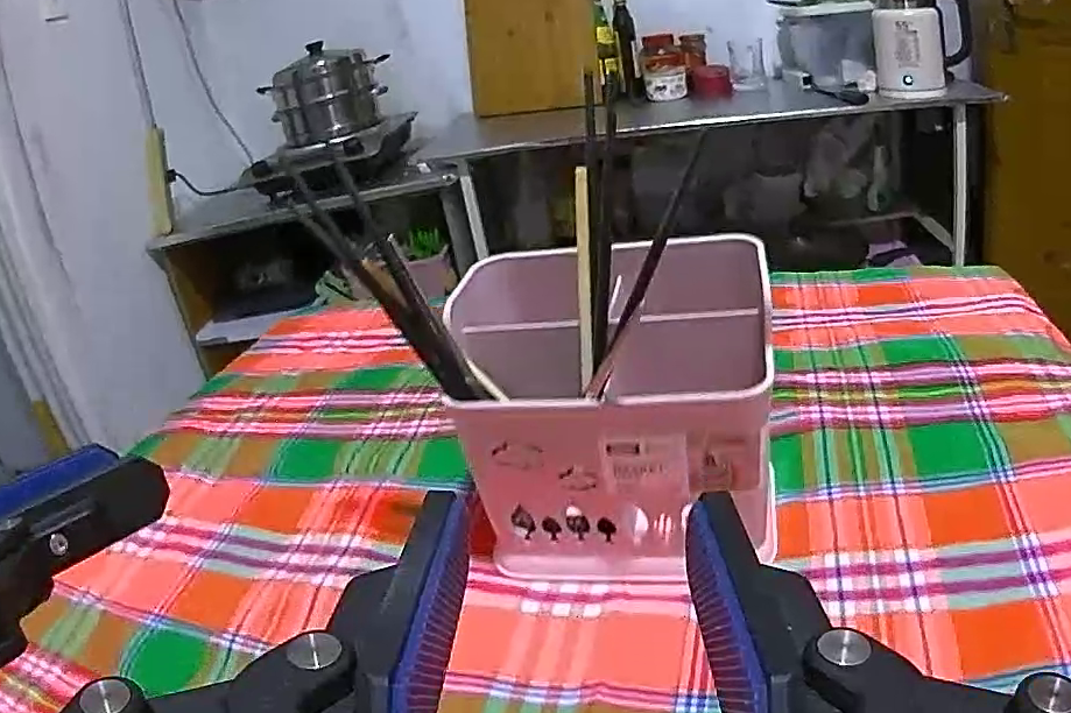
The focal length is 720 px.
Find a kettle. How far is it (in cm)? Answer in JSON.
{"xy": [910, 43], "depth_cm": 118.5}
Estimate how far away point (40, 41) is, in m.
1.05
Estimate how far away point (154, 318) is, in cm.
143.3
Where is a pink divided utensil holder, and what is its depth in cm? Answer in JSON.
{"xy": [586, 485], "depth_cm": 32.5}
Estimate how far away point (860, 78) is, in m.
1.36
